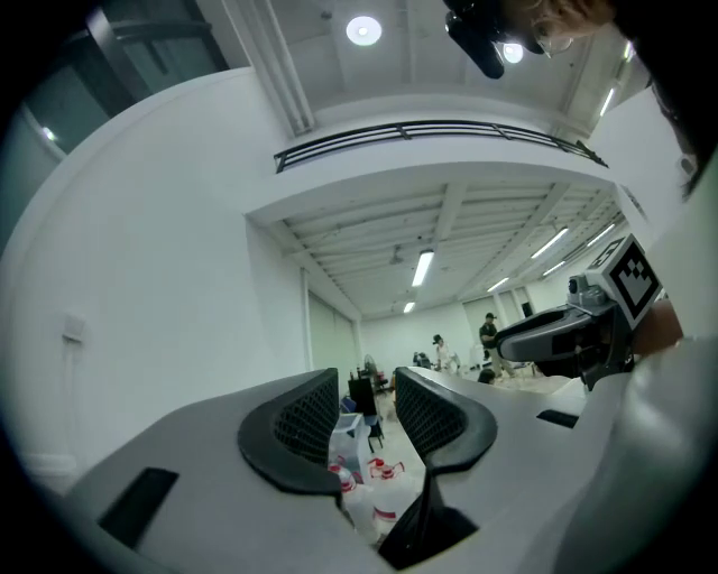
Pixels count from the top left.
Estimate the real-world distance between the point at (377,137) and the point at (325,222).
4.0 ft.
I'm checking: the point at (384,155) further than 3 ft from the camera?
Yes.
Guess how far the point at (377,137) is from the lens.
5.4 ft.
